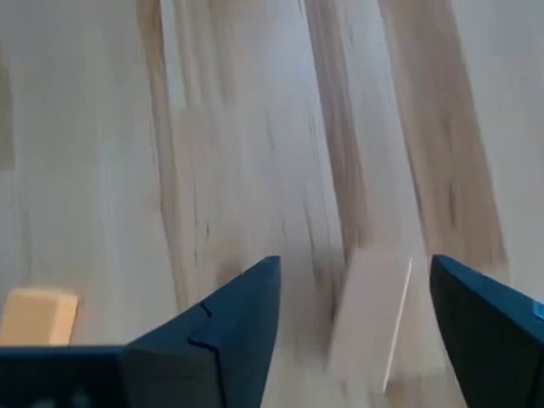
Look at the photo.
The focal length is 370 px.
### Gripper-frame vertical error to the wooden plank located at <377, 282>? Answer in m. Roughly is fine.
0.05 m down

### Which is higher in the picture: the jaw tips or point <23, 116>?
point <23, 116>

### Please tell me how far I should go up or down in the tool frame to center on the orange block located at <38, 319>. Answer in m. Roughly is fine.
0.06 m down

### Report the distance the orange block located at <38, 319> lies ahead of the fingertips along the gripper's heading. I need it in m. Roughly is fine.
roughly 0.06 m

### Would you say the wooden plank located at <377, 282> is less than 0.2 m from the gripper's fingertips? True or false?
true

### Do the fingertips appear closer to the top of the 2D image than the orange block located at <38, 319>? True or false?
true

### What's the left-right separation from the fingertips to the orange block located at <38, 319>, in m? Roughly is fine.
0.16 m to the left

